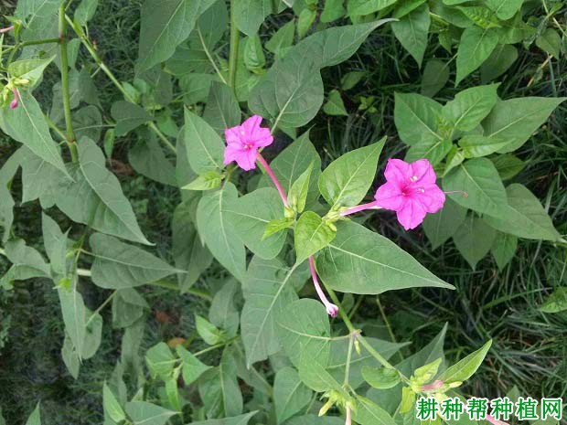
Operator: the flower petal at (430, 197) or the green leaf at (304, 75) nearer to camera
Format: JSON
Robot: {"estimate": "flower petal"}
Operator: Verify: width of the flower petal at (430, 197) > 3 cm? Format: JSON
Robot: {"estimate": false}
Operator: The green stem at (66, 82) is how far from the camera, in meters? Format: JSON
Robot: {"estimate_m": 0.38}
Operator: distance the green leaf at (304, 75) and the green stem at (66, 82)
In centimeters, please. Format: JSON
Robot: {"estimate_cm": 12}
